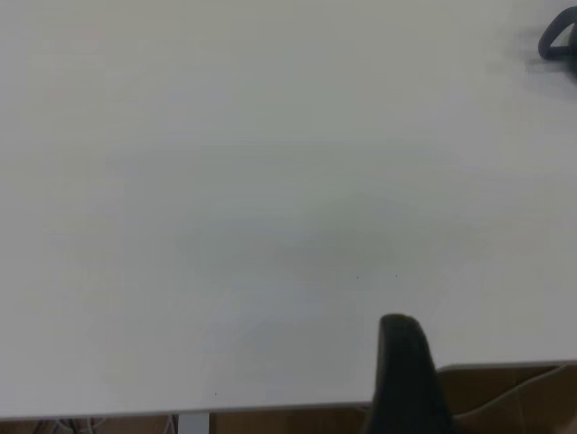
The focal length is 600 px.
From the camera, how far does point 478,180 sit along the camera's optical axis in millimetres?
519

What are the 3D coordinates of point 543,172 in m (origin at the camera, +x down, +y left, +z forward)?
(-0.038, -0.222, 0.521)

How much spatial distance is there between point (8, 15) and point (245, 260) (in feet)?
1.200

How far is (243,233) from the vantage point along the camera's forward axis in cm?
50.2

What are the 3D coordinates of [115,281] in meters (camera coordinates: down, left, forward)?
(0.052, 0.139, 0.486)

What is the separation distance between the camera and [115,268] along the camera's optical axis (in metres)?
0.491

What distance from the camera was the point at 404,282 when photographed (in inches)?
18.89

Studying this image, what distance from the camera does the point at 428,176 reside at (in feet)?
1.714

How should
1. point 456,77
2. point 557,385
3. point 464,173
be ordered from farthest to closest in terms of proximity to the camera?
1. point 557,385
2. point 456,77
3. point 464,173

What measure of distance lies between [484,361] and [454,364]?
2.3 cm

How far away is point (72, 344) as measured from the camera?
0.465 m

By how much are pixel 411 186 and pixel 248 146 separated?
0.149 metres

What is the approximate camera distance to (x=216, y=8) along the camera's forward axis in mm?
615

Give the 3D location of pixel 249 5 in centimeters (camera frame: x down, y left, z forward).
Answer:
(-21.6, 3.9, 61.6)

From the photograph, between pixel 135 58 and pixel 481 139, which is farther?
pixel 135 58

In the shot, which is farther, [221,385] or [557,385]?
[557,385]

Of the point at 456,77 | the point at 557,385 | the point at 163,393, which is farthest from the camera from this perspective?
the point at 557,385

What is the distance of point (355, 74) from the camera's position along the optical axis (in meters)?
0.574

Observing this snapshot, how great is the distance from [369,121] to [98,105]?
0.251 m

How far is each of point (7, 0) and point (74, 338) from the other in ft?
1.227

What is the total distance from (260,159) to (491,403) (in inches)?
46.09

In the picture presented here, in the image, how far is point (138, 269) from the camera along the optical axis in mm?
490

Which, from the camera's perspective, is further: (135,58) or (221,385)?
(135,58)
